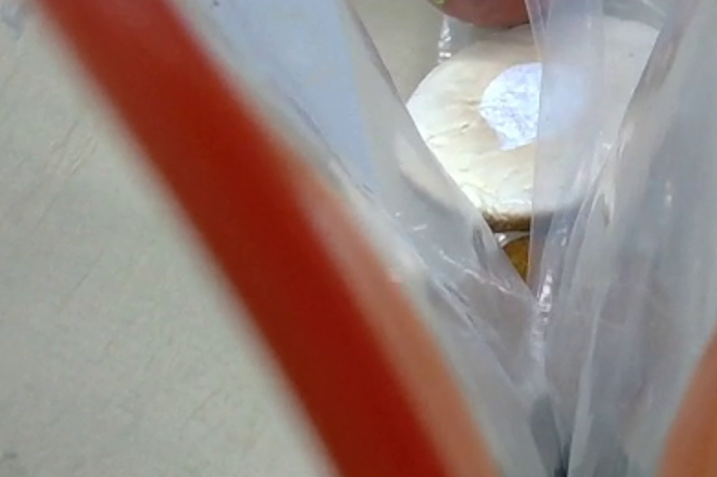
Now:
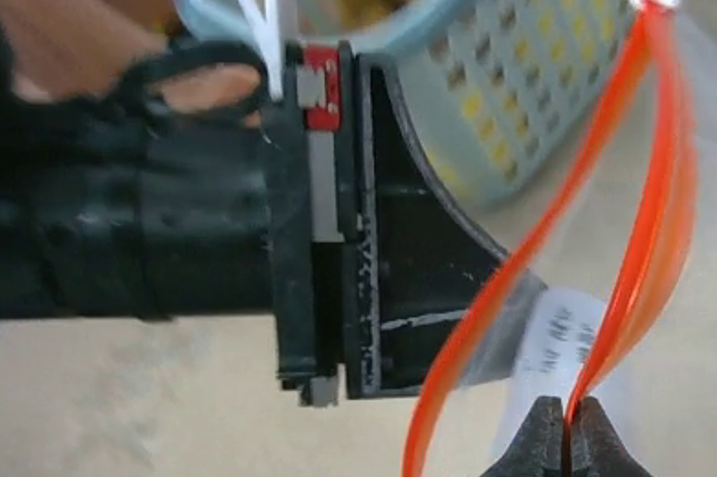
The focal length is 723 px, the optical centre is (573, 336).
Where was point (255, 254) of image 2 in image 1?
out of view
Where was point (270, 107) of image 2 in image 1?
out of view
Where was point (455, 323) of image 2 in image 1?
out of view
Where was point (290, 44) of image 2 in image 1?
moved
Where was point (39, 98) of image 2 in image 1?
out of view
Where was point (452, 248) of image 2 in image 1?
moved
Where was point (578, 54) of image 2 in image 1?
out of view
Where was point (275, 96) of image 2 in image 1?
out of view
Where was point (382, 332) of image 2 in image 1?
out of view
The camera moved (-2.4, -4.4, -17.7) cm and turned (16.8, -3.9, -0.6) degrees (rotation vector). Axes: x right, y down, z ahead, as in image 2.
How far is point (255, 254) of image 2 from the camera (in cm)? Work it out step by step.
In image 1: out of view, so can't triangulate
Depth by eye ≈ 19.3 cm
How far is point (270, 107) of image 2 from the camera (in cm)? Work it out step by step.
In image 1: out of view, so can't triangulate
Depth by eye ≈ 17.7 cm
